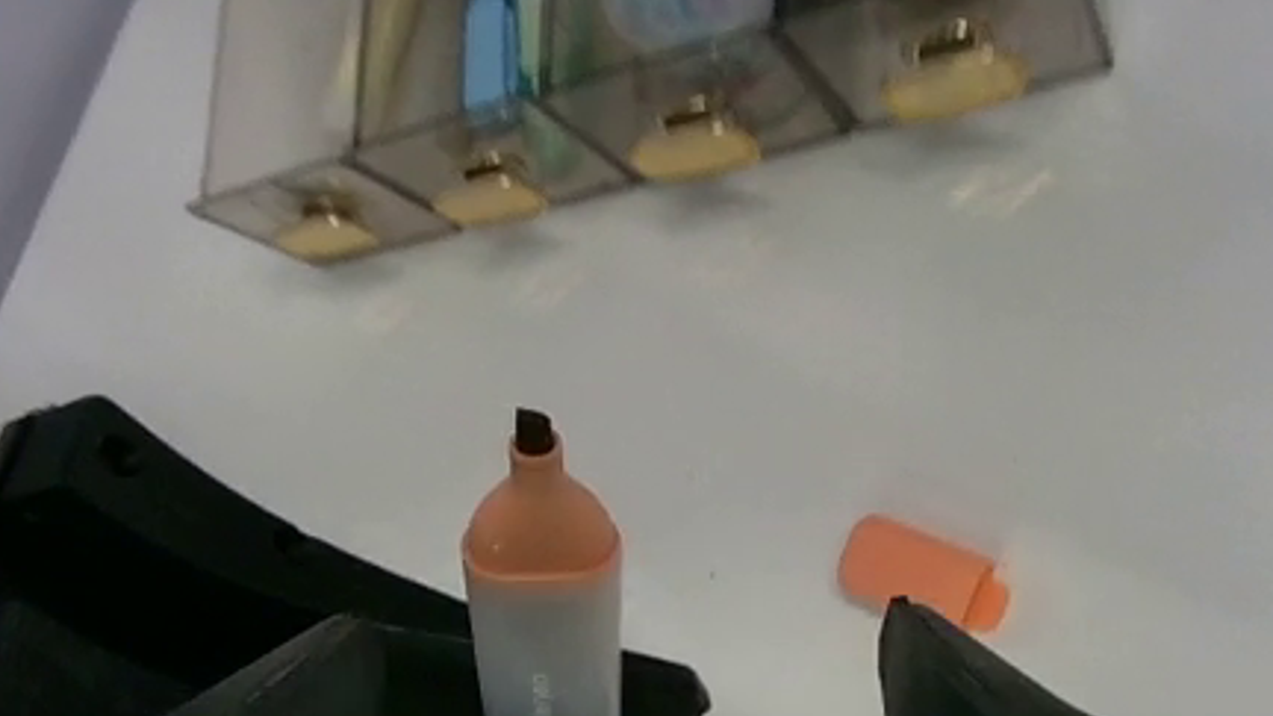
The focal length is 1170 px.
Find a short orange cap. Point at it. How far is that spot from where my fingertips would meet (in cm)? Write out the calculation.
Where the fingertips would meet: at (628, 637), depth: about 14.9 cm
Short orange cap: at (888, 558), depth: about 32.0 cm
Ahead = object depth - fingertip depth = 32.0 - 14.9 = 17.1 cm
Right of the fingertips: about 6.5 cm
Down from the fingertips: about 0.1 cm
Straight-line distance = sqrt(ahead^2 + right^2 + down^2) = sqrt(17.1^2 + 6.5^2 + 0.1^2) = 18.3 cm
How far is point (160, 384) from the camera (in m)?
0.52
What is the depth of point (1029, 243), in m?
0.33
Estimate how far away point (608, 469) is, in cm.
39.1
